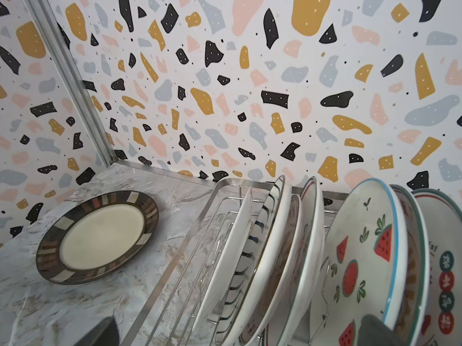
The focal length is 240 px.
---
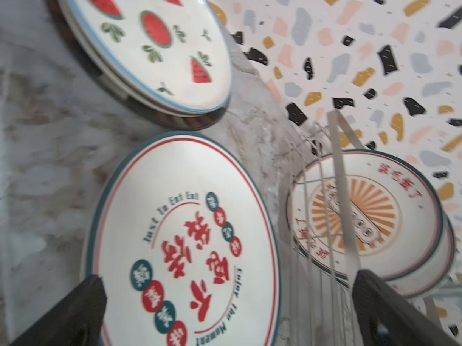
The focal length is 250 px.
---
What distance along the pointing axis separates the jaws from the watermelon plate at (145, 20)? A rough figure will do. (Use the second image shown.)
About 224 millimetres.
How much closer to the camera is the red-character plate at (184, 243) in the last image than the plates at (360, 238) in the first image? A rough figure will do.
74 millimetres.
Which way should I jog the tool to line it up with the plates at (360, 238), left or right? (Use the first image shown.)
Right.
